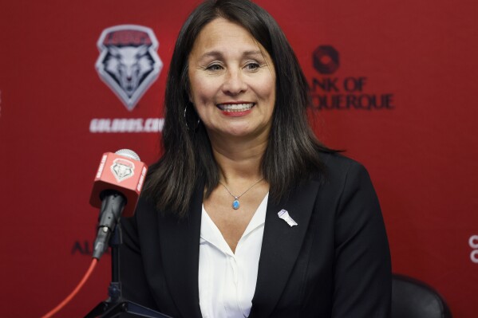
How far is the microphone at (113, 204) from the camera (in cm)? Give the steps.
Edges: (129, 149), (94, 258)
Real span parallel to the image plane ≈ 15.9 cm
Span in pixels = √((129 - 94)² + (258 - 149)²) = 114 px
Focal length ≈ 1970 px
Depth = focal length · real span / span in pixels = 1970 · 15.9 / 114 = 274.8 cm
